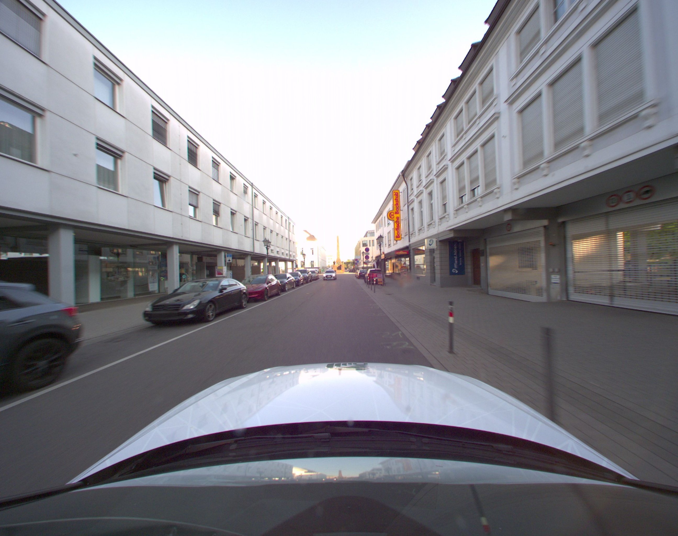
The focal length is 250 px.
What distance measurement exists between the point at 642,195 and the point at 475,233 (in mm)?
8365

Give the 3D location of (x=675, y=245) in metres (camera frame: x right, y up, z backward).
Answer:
(8.64, 0.55, -6.61)

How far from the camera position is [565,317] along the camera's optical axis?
273 inches

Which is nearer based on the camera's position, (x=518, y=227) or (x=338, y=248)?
(x=518, y=227)

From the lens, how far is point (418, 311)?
919 centimetres

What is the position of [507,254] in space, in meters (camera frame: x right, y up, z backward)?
(10.05, 0.74, -15.56)

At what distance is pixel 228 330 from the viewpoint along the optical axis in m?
6.76

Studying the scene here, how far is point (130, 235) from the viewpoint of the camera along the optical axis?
1306cm

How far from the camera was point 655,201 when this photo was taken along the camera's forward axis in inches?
276

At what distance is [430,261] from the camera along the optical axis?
20204 millimetres

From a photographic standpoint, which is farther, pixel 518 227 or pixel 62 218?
pixel 518 227

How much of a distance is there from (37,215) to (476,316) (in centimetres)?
1499

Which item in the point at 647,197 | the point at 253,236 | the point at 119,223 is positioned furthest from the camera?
the point at 253,236

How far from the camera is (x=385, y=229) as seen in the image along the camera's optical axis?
41.1 meters

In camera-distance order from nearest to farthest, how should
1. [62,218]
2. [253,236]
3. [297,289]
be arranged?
[62,218]
[297,289]
[253,236]

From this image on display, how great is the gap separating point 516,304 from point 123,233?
57.2ft

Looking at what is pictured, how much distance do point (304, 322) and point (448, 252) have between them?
45.6ft

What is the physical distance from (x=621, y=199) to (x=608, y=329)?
4.84m

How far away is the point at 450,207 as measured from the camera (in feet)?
52.2

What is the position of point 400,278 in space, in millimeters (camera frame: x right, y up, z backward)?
(5975, -1216, -26499)

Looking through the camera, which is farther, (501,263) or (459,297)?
(501,263)

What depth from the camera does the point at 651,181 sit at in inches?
278

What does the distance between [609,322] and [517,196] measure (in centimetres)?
538
